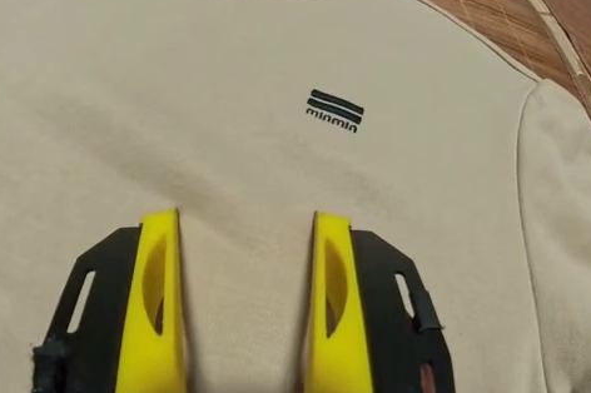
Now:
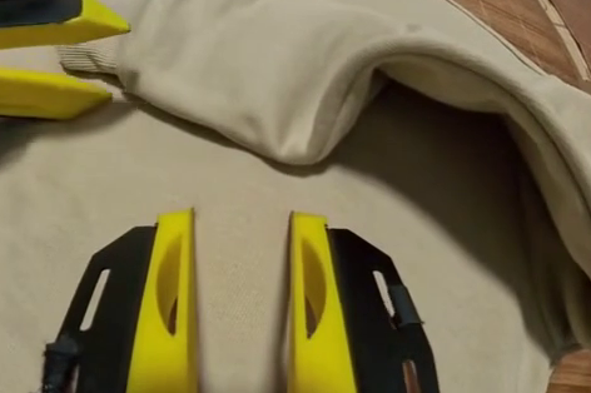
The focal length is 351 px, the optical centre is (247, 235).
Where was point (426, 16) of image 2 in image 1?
[400, 25]
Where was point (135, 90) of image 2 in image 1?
moved
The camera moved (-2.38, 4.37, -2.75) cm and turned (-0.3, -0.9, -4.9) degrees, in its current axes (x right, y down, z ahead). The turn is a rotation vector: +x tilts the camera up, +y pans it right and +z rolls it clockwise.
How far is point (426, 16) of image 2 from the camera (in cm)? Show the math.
Match in image 1: (400, 25)
Lens distortion: too large to triangulate
Depth ≈ 28.5 cm
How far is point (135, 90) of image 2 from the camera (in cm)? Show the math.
Match in image 1: it moved, so can't triangulate
Depth ≈ 20.6 cm
